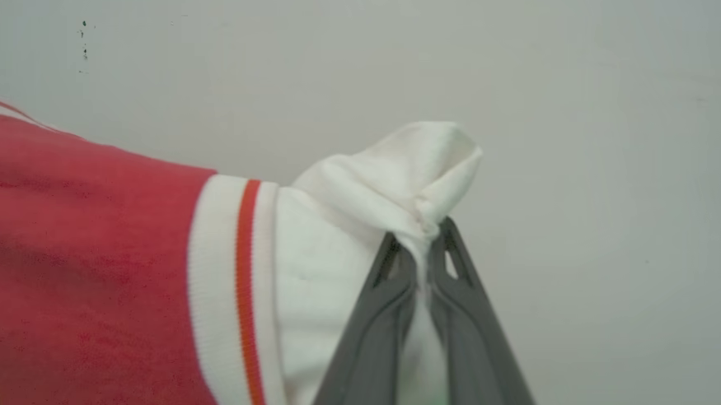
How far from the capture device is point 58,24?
40.0 cm

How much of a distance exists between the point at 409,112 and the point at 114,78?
0.929ft

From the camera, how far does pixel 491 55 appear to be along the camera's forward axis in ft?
1.06

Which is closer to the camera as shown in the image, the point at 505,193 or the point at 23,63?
the point at 505,193

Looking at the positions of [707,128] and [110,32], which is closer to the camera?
[707,128]

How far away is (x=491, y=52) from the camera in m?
0.32

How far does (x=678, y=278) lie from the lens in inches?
11.72

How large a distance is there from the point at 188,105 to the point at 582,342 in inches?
16.77

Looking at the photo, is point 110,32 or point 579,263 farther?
point 110,32

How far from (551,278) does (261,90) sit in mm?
314

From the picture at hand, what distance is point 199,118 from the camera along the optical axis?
403mm

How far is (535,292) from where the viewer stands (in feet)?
1.12

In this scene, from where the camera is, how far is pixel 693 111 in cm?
28.3

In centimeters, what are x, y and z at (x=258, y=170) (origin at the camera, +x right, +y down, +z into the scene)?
(-9.7, -3.1, 40.3)

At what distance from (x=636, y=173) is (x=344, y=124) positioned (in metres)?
0.26

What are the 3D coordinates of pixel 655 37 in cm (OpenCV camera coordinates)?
(22.9, -13.0, 28.1)

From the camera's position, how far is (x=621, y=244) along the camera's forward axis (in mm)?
314
